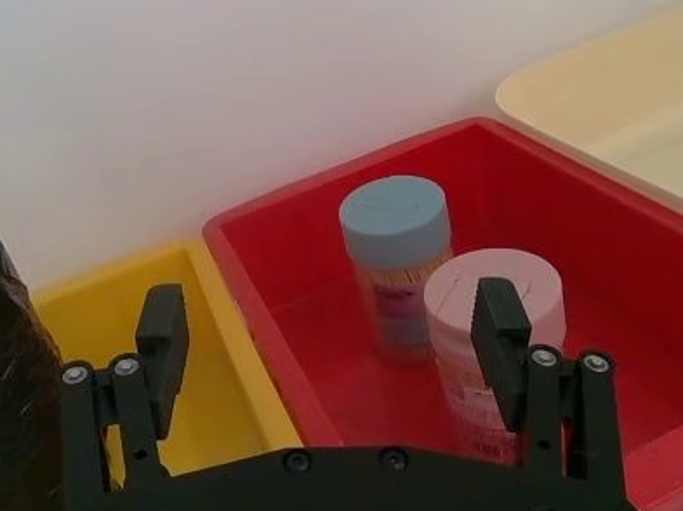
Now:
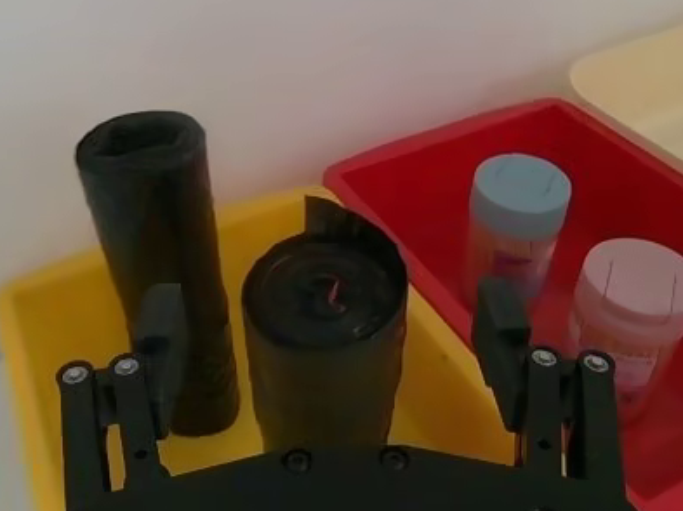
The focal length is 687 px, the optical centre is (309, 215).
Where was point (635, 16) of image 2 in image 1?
[589, 24]
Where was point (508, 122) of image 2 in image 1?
[419, 149]
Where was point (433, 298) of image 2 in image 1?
[265, 340]
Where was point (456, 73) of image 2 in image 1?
[368, 109]
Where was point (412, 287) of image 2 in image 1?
[248, 331]
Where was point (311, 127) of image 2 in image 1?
[201, 181]
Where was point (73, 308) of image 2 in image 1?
out of view
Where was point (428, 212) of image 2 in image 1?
[343, 259]
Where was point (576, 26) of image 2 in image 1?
[512, 43]
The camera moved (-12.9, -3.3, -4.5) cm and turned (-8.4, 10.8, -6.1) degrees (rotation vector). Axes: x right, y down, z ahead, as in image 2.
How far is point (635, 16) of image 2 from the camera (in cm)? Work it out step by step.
Match in image 1: (589, 24)
Lens distortion: small
With the camera's turn undone = (589, 24) rotated by (8.4, -10.8, 6.1) degrees = (480, -50)
Shift in x = 480 − 635 = -155 px
Pixels from centre = 480 − 309 = 171 px
Depth = (focal length × move right − pixels from centre × move ahead) ÷ shift = (687 × (-12.9) − 171 × (-4.5)) ÷ (-155) = (-8862.3 − (-769.5)) ÷ (-155) = -8092.8 ÷ (-155) = 52.2 cm
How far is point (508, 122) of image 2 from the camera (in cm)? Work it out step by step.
Match in image 1: (419, 149)
Lens distortion: small
With the camera's turn undone = (419, 149) rotated by (8.4, -10.8, 6.1) degrees = (302, 52)
Shift in x = 302 − 508 = -206 px
Pixels from centre = 302 − 309 = -7 px
Depth = (focal length × move right − pixels from centre × move ahead) ÷ shift = (687 × (-12.9) − (-7) × (-4.5)) ÷ (-206) = (-8862.3 − 31.5) ÷ (-206) = -8893.8 ÷ (-206) = 43.2 cm
